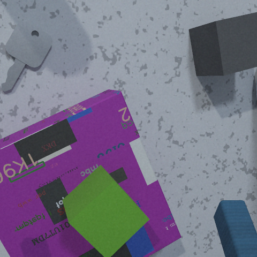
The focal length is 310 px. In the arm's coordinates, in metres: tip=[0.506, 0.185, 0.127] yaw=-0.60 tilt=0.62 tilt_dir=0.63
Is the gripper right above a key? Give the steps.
Key: at (25, 50)
Where the gripper would land if it went straight down: (85, 176)
Error right in the image ≈ -0.029 m
Error up in the image ≈ 0.067 m
Image right, in the arm's axes = (cos(yaw), sin(yaw)) = (cos(-0.60), sin(-0.60)) = (0.825, -0.565)
Image up, in the arm's axes = (-sin(yaw), cos(yaw)) = (0.565, 0.825)
Move = error right × image right + error up × image up = -0.029 × (0.825, -0.565) + 0.067 × (0.565, 0.825) = (0.014, 0.072) m
Target = tip + move = (0.506, 0.185) + (0.014, 0.072) = (0.520, 0.257) m
Distance to move = √(0.014² + 0.072²) = 0.073 m
Lined up (within 0.02 m)? 0.073 ≥ 0.02, so no
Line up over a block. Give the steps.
Block: at (103, 212)
Where the gripper would land if it went straight down: (85, 176)
Error right in the image ≈ 0.003 m
Error up in the image ≈ -0.009 m
Image right, in the arm's axes = (cos(yaw), sin(yaw)) = (cos(-0.60), sin(-0.60)) = (0.825, -0.565)
Image up, in the arm's axes = (-sin(yaw), cos(yaw)) = (0.565, 0.825)
Move = error right × image right + error up × image up = 0.003 × (0.825, -0.565) + (-0.009) × (0.565, 0.825) = (-0.003, -0.009) m
Target = tip + move = (0.506, 0.185) + (-0.003, -0.009) = (0.503, 0.176) m
Distance to move = √((-0.003)² + (-0.009)²) = 0.009 m
Lined up already (within 0.02 m)? 0.009 < 0.02, so yes
